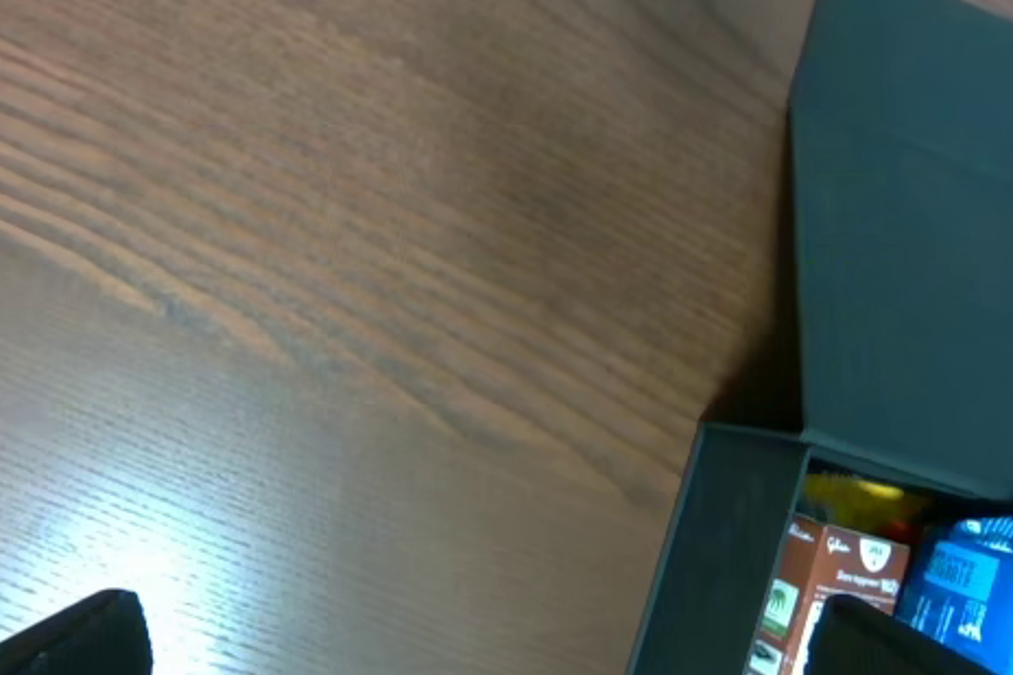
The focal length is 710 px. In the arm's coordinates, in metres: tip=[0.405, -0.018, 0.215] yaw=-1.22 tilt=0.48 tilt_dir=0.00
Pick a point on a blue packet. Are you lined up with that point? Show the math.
Blue packet: at (979, 582)
Going straight down, the gripper lands at: (379, 452)
Error right in the image ≈ 0.222 m
Error up in the image ≈ -0.042 m
Image right, in the arm's axes = (cos(yaw), sin(yaw)) = (cos(-1.22), sin(-1.22)) = (0.344, -0.939)
Image up, in the arm's axes = (-sin(yaw), cos(yaw)) = (0.939, 0.344)
Move = error right · image right + error up · image up = 0.222 · (0.344, -0.939) + (-0.042) · (0.939, 0.344) = (0.037, -0.223) m
Target = tip + move = (0.405, -0.018) + (0.037, -0.223) = (0.442, -0.241) m
Distance to move = √(0.037² + (-0.223)²) = 0.226 m
Lined up (within 0.02 m)? 0.226 ≥ 0.02, so no
